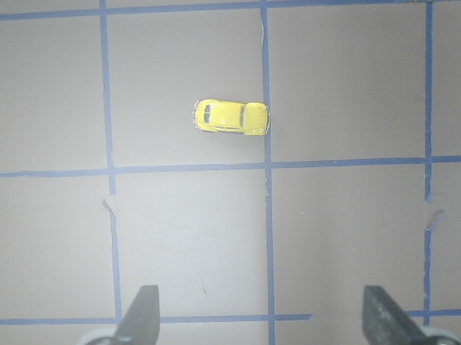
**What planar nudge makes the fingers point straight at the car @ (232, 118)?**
13 mm to the left and 102 mm up, roughly.

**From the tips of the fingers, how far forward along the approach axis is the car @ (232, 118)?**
317 mm forward.

